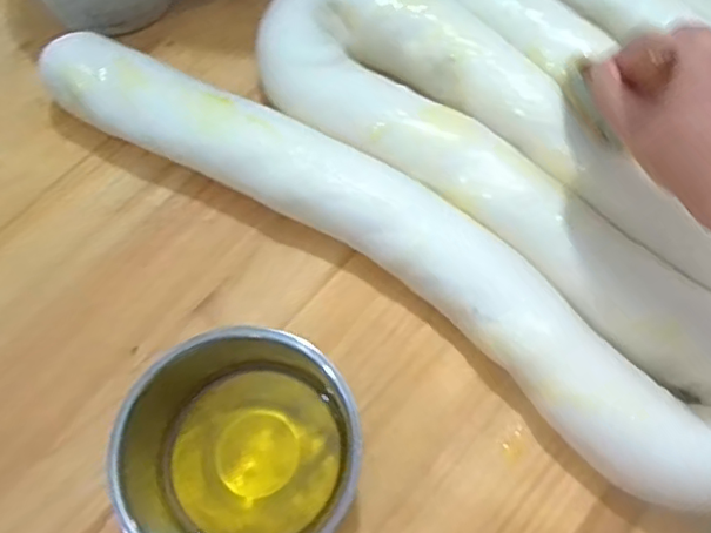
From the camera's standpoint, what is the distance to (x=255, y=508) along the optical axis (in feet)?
1.445

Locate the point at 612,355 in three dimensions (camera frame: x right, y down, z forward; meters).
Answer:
(0.165, 0.057, 0.426)

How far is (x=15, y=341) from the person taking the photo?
0.464 metres

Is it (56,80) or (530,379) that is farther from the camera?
(56,80)

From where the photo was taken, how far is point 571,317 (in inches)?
17.05

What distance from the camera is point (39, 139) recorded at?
0.530m

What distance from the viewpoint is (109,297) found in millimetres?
481

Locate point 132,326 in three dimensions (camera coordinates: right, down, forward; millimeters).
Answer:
(-152, 41, 481)

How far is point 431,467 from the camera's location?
1.493ft

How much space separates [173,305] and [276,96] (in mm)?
168

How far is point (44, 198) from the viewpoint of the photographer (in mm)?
509

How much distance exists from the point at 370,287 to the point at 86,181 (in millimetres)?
225

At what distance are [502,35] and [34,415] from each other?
42.0 centimetres

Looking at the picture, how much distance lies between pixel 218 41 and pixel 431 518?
1.298 feet

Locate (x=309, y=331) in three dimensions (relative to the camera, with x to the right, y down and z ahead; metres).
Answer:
(-0.031, 0.045, 0.480)

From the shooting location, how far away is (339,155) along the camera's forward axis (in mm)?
462

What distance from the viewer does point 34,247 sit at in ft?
1.589

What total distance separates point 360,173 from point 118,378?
0.703 feet

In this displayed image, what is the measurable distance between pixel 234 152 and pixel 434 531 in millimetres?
282

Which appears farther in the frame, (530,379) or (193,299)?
(193,299)
